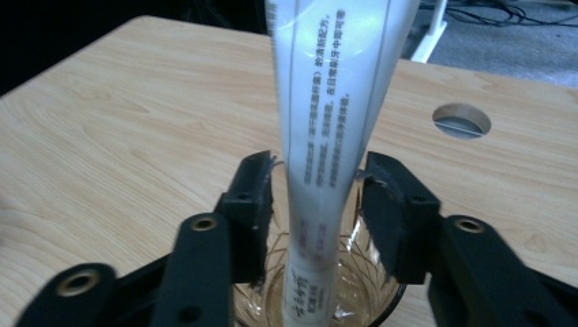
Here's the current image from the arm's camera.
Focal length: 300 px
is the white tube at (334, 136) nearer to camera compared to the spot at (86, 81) yes
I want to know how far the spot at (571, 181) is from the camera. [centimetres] Approximately 22.3 cm.
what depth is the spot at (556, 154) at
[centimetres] The spot at (556, 154) sits about 24.0 cm away.
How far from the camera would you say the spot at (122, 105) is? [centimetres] Roughly 36.3 cm from the viewpoint.
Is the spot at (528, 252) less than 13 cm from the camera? no
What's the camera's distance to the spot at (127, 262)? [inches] 8.9 in from the camera.
